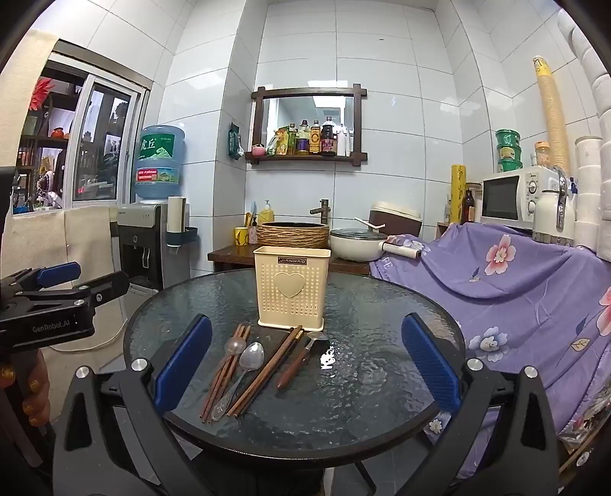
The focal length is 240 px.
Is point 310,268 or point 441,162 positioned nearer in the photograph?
point 310,268

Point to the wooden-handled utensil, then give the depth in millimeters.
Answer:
(296, 363), 325 millimeters

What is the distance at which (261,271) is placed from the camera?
0.439 m

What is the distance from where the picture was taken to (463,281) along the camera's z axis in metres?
0.749

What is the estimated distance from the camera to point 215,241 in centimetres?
121.1

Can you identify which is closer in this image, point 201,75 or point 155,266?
point 155,266

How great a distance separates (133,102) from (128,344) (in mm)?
1374

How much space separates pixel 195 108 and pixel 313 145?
0.759 meters

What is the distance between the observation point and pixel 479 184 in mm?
1022

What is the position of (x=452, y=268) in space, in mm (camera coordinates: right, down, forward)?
(620, 92, 846)

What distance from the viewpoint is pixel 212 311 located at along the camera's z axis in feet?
1.651

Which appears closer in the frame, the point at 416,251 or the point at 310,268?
the point at 310,268

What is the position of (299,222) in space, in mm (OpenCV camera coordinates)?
(-37, -147, 1440)

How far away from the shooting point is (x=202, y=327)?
0.103 m

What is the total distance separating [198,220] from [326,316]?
0.961 meters

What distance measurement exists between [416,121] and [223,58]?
1.290 m

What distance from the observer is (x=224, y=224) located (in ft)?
4.277

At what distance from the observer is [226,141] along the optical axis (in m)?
1.195
